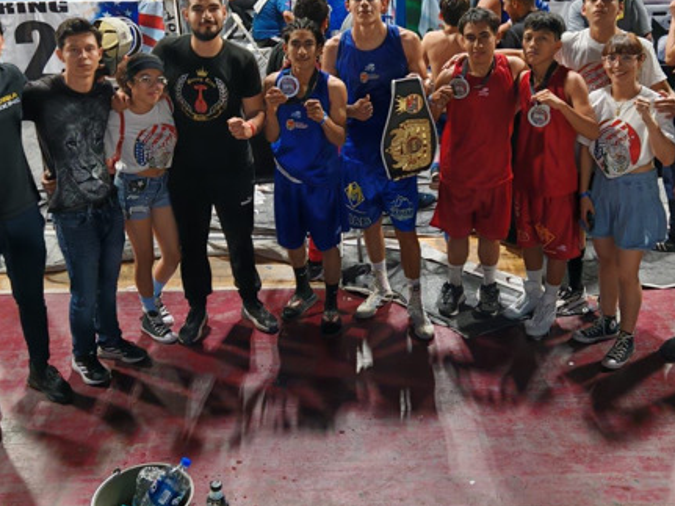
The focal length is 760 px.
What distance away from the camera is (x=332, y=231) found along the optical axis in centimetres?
396

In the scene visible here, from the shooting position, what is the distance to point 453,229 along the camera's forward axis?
401cm

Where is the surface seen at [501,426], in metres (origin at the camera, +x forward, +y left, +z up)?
(3.41, -0.74, -0.77)

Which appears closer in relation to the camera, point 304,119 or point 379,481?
point 379,481

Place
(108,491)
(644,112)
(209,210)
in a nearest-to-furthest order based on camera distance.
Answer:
(108,491), (644,112), (209,210)

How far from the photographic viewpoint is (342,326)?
13.8 feet

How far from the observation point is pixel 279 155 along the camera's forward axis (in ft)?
12.5

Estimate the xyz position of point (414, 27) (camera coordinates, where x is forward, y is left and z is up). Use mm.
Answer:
(6708, -693, 2037)

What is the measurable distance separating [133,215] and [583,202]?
222 centimetres

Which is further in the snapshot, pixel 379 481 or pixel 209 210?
pixel 209 210

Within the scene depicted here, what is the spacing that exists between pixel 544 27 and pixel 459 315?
1.63 metres

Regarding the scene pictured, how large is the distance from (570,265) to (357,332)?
4.10 ft

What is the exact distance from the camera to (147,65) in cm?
342

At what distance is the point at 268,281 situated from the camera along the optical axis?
4786 mm

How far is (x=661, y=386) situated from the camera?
3618 mm

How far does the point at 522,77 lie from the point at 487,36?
277 millimetres

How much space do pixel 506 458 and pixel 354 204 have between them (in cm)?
145

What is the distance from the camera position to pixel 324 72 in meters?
3.73

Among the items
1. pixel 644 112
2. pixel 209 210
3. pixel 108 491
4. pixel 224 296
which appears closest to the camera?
pixel 108 491

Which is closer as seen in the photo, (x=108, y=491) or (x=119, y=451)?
(x=108, y=491)

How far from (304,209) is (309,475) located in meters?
1.37

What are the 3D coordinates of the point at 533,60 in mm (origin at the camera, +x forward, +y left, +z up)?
(3547, -937, 922)

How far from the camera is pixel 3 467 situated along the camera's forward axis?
130 inches
